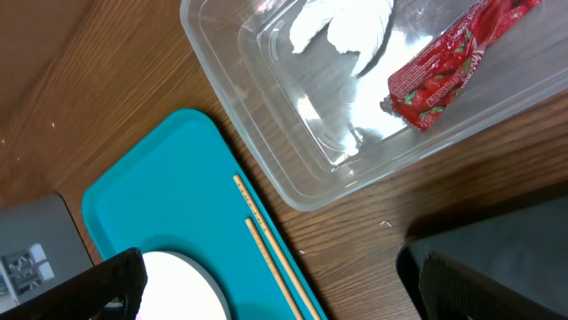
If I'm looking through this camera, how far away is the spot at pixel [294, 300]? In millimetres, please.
334 mm

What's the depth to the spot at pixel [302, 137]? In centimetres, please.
29.7 cm

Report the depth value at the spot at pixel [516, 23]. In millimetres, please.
218 mm

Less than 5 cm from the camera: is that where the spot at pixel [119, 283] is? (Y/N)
N

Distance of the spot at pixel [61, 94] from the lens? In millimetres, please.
450 mm

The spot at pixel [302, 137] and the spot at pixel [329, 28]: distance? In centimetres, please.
10.6 cm

